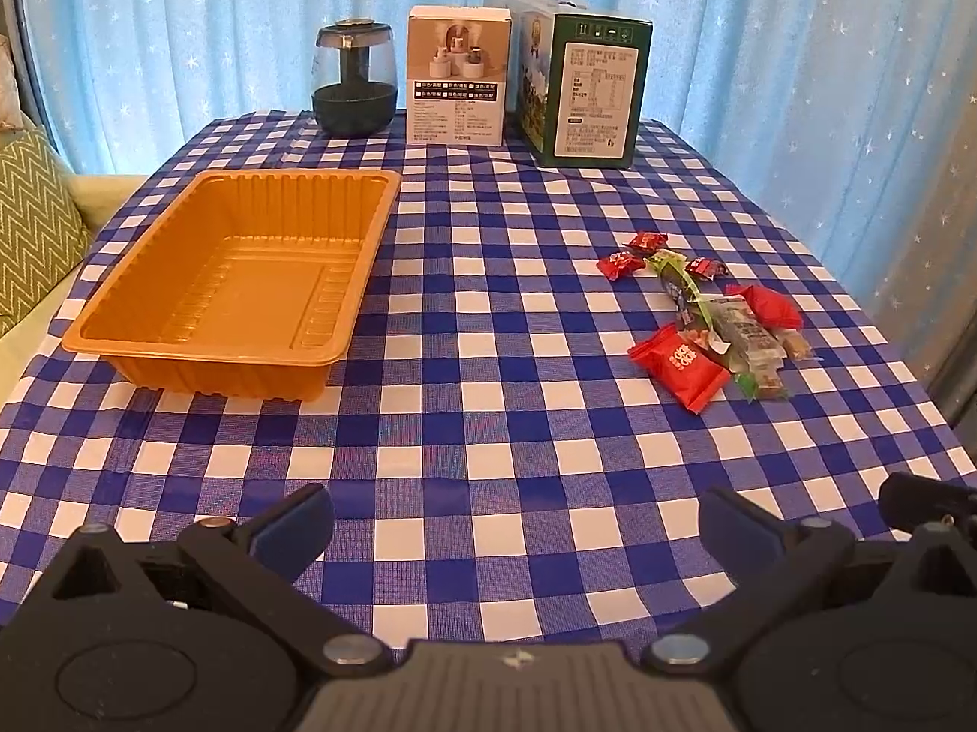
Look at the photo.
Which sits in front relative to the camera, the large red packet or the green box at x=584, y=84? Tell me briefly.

The large red packet is nearer the lens.

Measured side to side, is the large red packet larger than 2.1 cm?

yes

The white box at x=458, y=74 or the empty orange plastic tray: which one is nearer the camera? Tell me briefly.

The empty orange plastic tray, by the look of it.

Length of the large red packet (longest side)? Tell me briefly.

It comes to about 6.3 cm.

